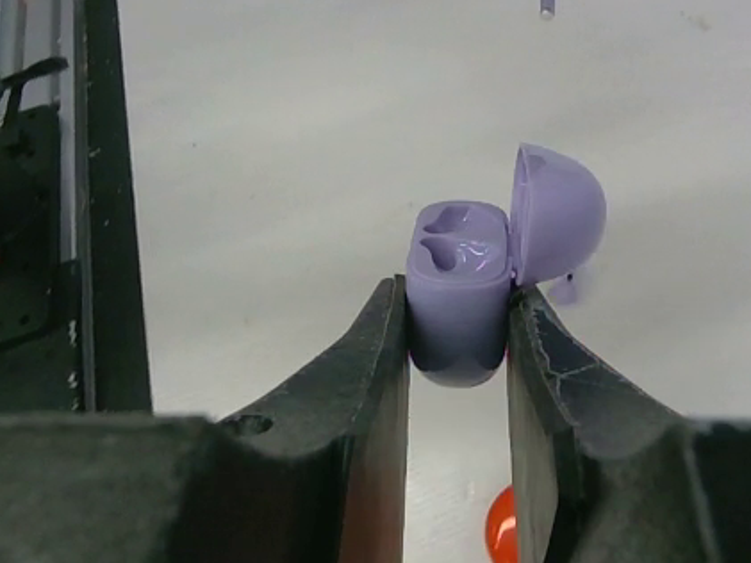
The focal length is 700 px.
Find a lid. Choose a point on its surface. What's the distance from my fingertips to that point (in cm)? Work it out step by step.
Where the fingertips would meet: pixel (462, 291), depth ~ 14.9 cm
Lid: pixel (555, 200), depth ~ 12.8 cm
Ahead = object depth - fingertip depth = 12.8 - 14.9 = -2.1 cm
Right of the fingertips ~ 1.7 cm
Down from the fingertips ~ -1.9 cm
Straight-line distance = sqrt(ahead**2 + right**2 + down**2) = sqrt((-2.1)**2 + 1.7**2 + (-1.9)**2) = 3.3 cm
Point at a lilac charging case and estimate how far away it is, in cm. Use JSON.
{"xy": [473, 253], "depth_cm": 13.5}
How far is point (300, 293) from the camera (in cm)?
41.8
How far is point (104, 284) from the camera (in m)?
0.436
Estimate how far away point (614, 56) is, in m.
0.514
